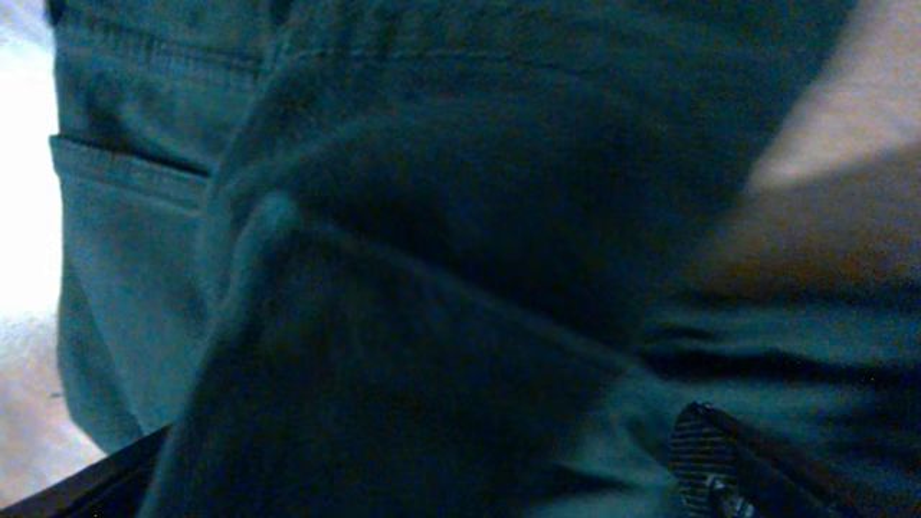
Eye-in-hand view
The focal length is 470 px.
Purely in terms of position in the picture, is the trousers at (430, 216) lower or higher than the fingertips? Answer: higher
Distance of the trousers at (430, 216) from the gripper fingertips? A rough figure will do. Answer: 101mm
